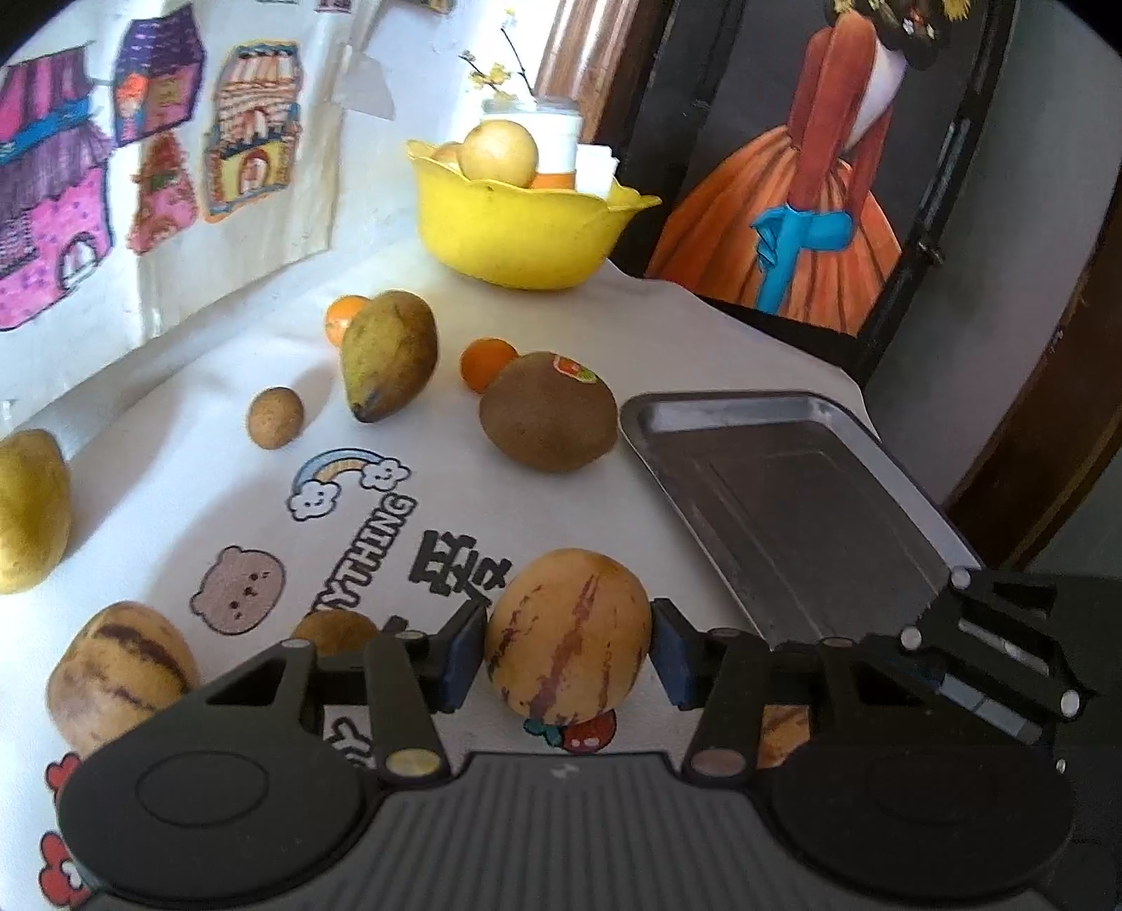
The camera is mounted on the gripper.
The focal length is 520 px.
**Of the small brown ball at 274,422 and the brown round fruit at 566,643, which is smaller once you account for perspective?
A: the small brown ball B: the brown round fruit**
A: the small brown ball

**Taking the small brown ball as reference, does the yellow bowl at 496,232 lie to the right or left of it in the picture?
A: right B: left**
A: right

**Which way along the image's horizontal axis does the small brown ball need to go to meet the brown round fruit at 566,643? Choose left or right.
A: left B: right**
B: right

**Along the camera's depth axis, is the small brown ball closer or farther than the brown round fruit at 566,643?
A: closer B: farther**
B: farther

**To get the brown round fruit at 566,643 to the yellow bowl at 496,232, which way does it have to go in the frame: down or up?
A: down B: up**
B: up

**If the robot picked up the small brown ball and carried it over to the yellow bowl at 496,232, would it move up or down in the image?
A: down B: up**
B: up

